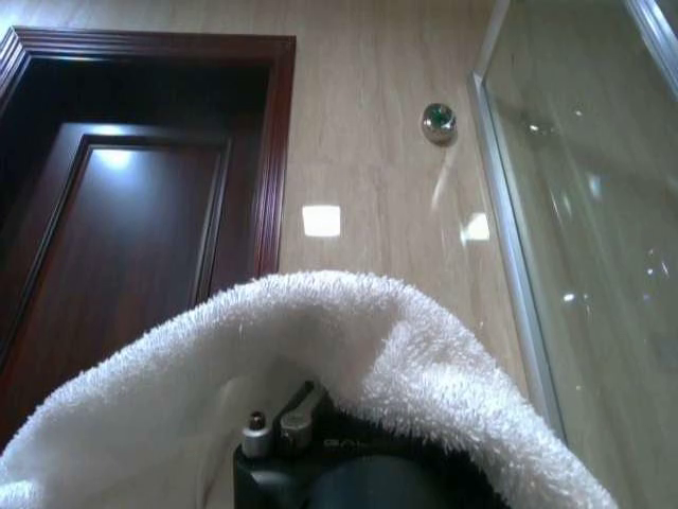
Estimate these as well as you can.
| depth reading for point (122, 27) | 105.0 cm |
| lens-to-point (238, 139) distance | 100.6 cm |
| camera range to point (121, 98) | 102.0 cm |
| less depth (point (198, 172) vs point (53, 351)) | Point (53, 351) |
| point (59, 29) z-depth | 101.5 cm |
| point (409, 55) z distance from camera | 104.1 cm |
